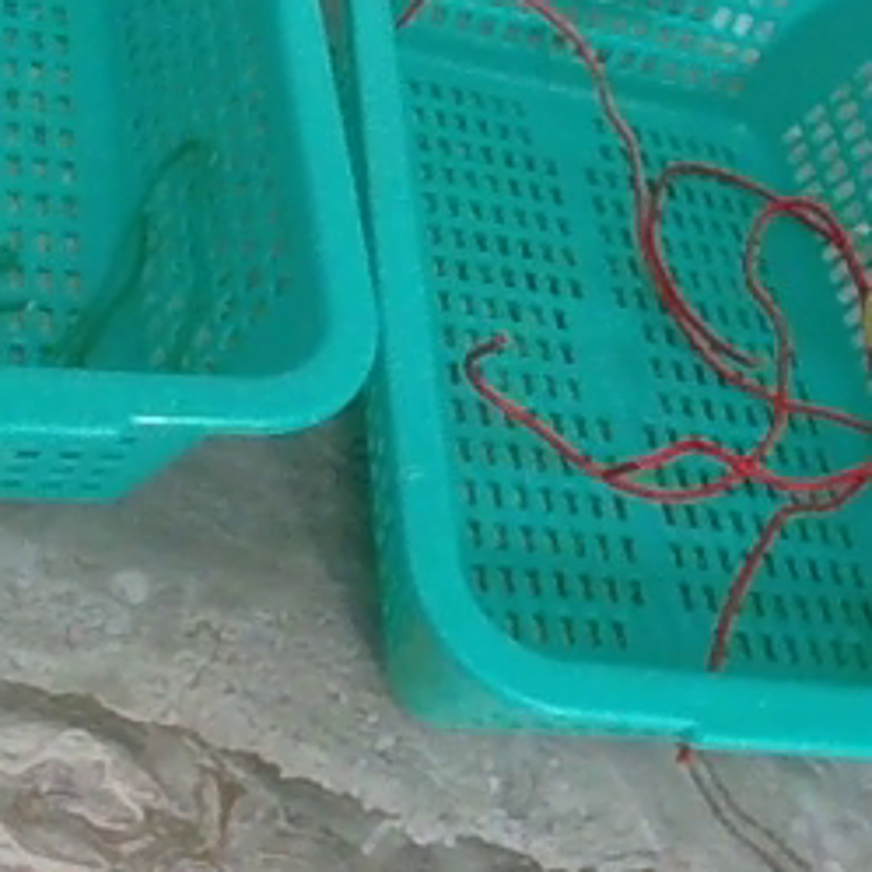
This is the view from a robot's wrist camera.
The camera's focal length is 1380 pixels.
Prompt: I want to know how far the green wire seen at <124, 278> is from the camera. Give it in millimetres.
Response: 430

